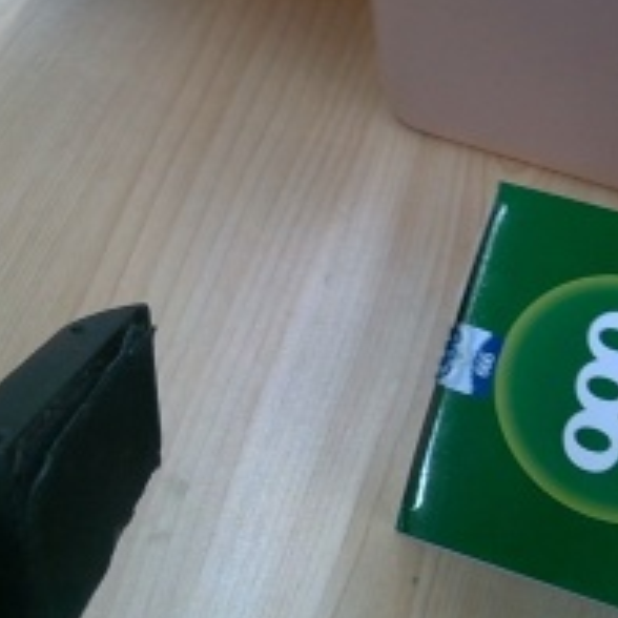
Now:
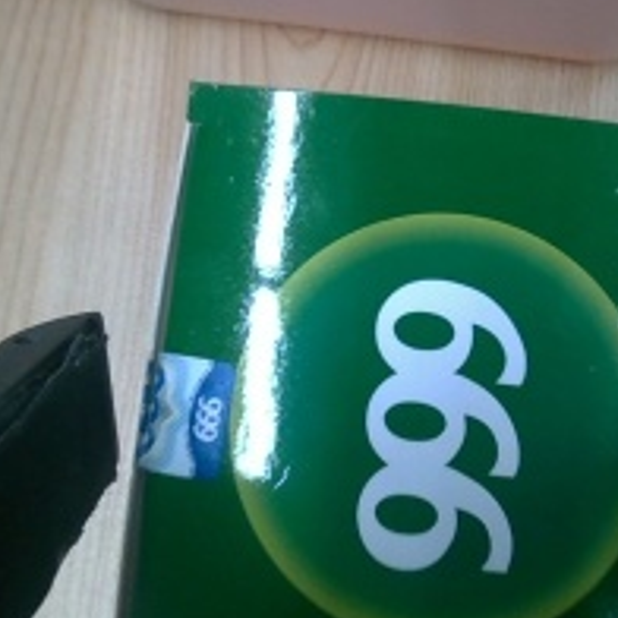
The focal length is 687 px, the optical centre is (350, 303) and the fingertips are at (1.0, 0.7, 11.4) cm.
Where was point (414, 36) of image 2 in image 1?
[593, 178]
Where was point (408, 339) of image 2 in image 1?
[606, 342]
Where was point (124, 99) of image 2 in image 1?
[381, 183]
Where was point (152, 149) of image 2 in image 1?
[396, 217]
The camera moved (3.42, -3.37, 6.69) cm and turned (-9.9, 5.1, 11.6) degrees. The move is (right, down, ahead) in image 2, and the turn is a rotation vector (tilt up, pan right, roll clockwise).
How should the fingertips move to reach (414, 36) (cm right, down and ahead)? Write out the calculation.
In image 1: (593, 178)
Lens distortion: small
Without the rotation = (593, 178) rotated by (9.9, -5.1, -11.6) degrees = (495, 13)
Parallax in x = 495 - 414 = 81 px
Pixels from centre = 495 - 350 = 145 px
Depth = (focal length · move right - pixels from centre · move ahead) / parallax = (687 · 3.42 - 145 · 6.69) / 81 = (2349.54 - 970.05) / 81 = 1379.49 / 81 = 17.0 cm
Right of the camera = (x - centre x) · depth / focal length = (414 - 350) · 17.0 / 687 = 1.6 cm
Down from the camera = (y - centre y) · depth / focal length = (36 - 303) · 17.0 / 687 = -6.6 cm
Offset = (right, down, depth) - fingertips = (1.6, -6.6, 17.0) - (1.0, 0.7, 11.4) = (0.6, -7.3, 5.6) cm
Between the fingers? no
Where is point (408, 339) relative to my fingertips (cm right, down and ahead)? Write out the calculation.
In image 1: (606, 342)
Lens distortion: small
Without the rotation = (606, 342) rotated by (9.9, -5.1, -11.6) degrees = (532, 179)
Parallax in y = 179 - 339 = -160 px
Pixels from centre = 179 - 303 = -124 px
Depth = (focal length · move down - pixels from centre · move ahead) / parallax = (687 · (-3.37) - (-124) · 6.69) / (-160) = (-2315.19 - (-829.56)) / (-160) = -1485.63 / (-160) = 9.3 cm
Right of the camera = (x - centre x) · depth / focal length = (408 - 350) · 9.3 / 687 = 0.8 cm
Down from the camera = (y - centre y) · depth / focal length = (339 - 303) · 9.3 / 687 = 0.5 cm
Offset = (right, down, depth) - fingertips = (0.8, 0.5, 9.3) - (1.0, 0.7, 11.4) = (-0.2, -0.2, -2.1) cm
Between the fingers? yes
